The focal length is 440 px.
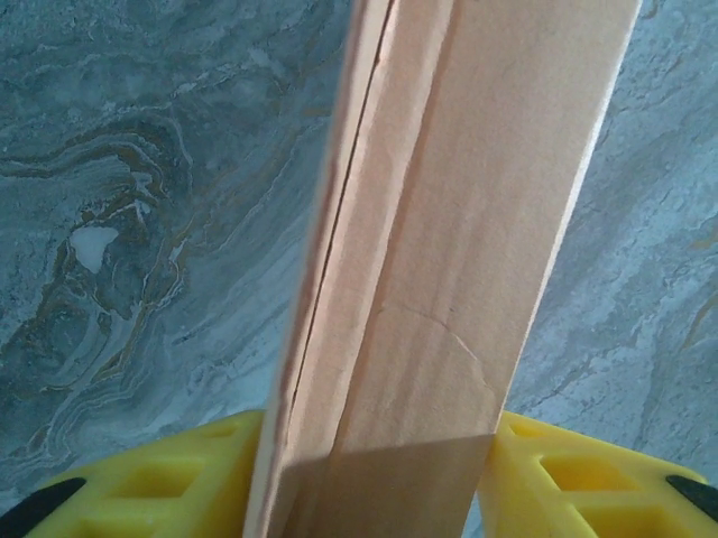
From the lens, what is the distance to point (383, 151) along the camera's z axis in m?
0.063

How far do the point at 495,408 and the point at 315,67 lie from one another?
147 mm

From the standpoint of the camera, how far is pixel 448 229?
66mm

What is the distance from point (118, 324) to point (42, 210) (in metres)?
0.058

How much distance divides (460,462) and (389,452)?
0.012 m

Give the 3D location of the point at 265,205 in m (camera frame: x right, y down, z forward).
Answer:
(-0.040, -0.026, 0.178)

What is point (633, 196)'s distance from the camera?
168 mm

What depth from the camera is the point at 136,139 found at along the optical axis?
178mm

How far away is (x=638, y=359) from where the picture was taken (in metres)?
0.175

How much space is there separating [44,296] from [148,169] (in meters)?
0.074

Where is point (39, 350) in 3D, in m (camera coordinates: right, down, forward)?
(-0.144, 0.036, 0.193)

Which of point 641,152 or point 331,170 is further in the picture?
point 641,152

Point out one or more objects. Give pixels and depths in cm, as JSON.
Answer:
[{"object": "box", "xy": [450, 258], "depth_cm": 6.7}]

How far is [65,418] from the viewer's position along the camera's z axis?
0.196 metres

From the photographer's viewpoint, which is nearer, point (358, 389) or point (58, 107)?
point (358, 389)

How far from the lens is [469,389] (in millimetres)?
71

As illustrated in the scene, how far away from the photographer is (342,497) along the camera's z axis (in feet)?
0.234
